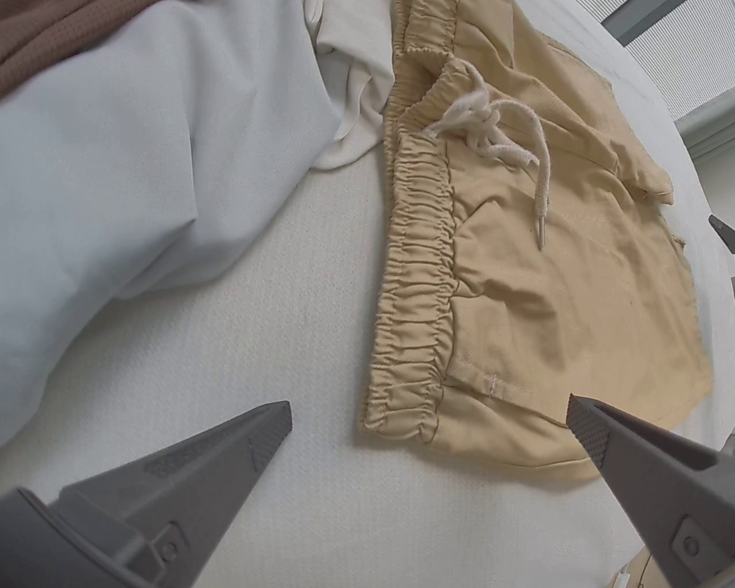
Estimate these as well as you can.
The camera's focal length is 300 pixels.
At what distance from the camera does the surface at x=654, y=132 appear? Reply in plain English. The surface at x=654, y=132 has a depth from the camera of 39.0 cm.
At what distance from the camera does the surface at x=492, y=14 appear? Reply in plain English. The surface at x=492, y=14 has a depth from the camera of 11.8 cm.
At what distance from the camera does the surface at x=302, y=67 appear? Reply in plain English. The surface at x=302, y=67 has a depth from the camera of 10.6 cm.
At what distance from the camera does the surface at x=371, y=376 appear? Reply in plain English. The surface at x=371, y=376 has a depth from the camera of 10.7 cm.
